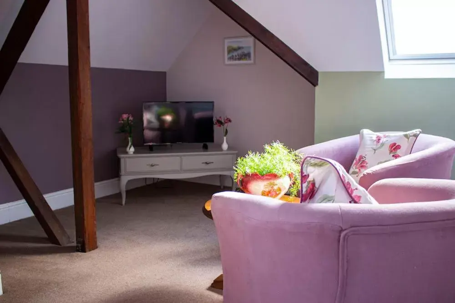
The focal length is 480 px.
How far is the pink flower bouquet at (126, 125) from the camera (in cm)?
519.1
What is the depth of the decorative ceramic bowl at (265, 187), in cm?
257.6
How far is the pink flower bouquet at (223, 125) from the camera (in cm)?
552.7
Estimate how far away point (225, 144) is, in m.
5.46
